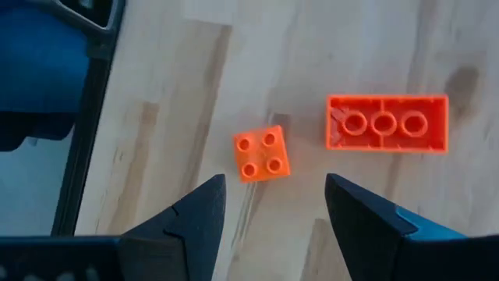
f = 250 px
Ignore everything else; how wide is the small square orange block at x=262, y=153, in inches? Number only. 1.3
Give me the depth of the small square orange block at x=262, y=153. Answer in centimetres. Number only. 15.8
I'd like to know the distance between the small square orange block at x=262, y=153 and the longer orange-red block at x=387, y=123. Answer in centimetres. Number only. 7.5
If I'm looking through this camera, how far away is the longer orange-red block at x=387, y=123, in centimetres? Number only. 14.5
